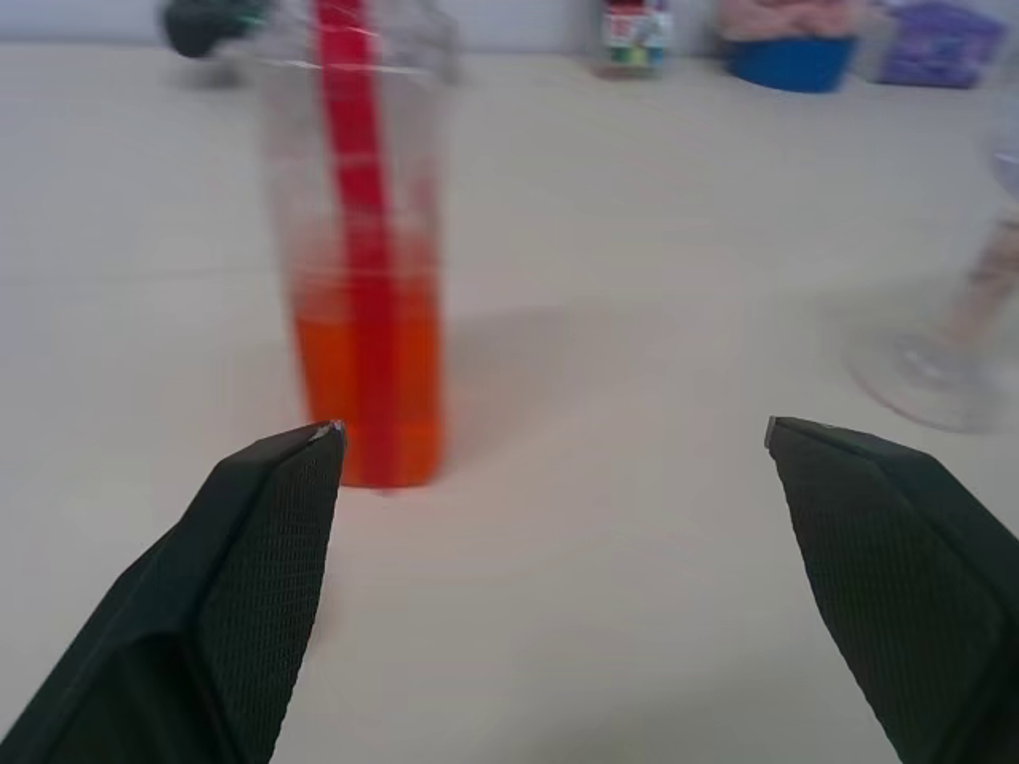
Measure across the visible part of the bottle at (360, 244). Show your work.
True size ≈ 3.9 cm
Endpoints: (279, 244), (438, 244)
Size in the image = 438 - 279 = 159 px
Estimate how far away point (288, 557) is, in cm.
7.7
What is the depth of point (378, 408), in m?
0.19
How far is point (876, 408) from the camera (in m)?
0.26
